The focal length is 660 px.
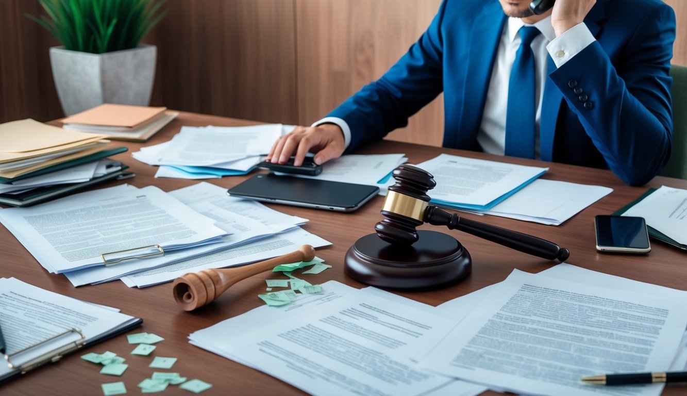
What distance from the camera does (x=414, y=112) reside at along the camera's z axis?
192 cm

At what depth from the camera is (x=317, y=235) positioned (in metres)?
1.06

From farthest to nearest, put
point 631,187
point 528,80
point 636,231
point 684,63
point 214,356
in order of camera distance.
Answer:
point 684,63
point 528,80
point 631,187
point 636,231
point 214,356

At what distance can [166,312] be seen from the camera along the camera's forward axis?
810mm

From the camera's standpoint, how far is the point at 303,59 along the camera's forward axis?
3.57 meters

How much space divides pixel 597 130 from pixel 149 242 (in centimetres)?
92

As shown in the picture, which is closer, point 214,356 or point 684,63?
point 214,356

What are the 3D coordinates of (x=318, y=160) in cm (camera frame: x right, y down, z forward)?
(-5, -8, 139)

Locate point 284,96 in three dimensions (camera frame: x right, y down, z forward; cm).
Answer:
(-33, -57, 370)

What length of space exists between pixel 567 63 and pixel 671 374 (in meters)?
0.80

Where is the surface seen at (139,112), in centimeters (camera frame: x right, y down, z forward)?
(-56, -24, 181)

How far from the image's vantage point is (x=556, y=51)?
51.7 inches

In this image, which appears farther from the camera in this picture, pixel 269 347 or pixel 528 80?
pixel 528 80

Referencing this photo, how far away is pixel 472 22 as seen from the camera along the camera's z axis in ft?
5.79

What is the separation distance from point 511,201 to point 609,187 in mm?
244

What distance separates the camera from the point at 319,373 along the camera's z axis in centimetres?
67

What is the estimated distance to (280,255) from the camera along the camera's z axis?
97cm

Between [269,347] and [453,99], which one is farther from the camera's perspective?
[453,99]

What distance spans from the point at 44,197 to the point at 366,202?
23.7 inches

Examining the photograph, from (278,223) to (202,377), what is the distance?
1.50ft

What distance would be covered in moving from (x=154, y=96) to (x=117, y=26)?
994 millimetres

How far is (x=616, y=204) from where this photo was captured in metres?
1.20

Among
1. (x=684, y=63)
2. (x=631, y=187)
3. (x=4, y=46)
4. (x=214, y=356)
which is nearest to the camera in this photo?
(x=214, y=356)
